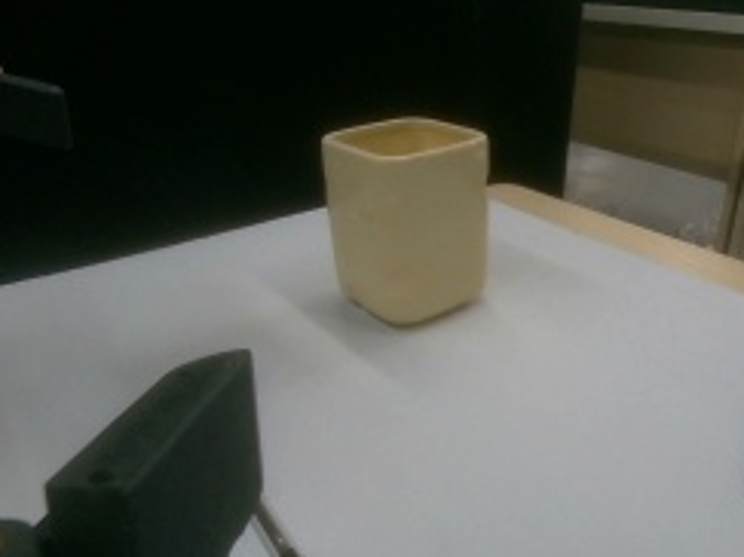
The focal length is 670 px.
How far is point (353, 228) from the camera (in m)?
0.408
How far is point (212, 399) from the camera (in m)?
0.074
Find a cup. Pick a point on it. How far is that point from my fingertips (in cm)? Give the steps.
Where the fingertips would meet: at (495, 381), depth: about 11.2 cm
Cup: at (405, 166), depth: about 37.0 cm
Ahead = object depth - fingertip depth = 37.0 - 11.2 = 25.8 cm
Right of the fingertips: about -2.9 cm
Down from the fingertips: about -10.4 cm
Straight-line distance = sqrt(ahead^2 + right^2 + down^2) = sqrt(25.8^2 + (-2.9)^2 + (-10.4)^2) = 28.0 cm
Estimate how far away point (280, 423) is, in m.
0.344
